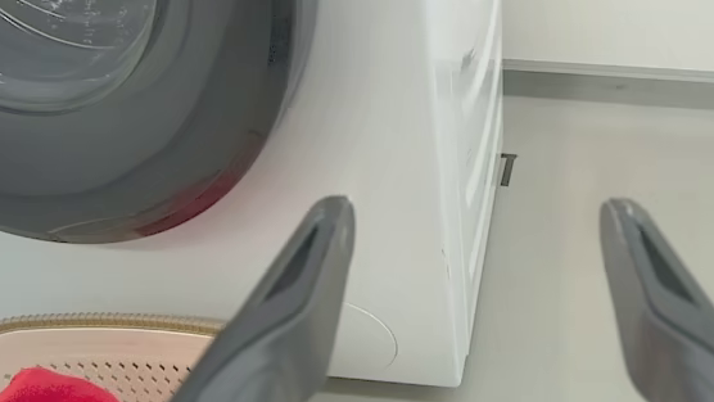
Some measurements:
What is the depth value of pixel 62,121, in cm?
Approximately 46.3 cm.

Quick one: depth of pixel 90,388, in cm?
Approximately 47.3 cm.

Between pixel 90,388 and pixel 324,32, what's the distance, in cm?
Approximately 29.6 cm.

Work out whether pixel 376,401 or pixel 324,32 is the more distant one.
Pixel 376,401.

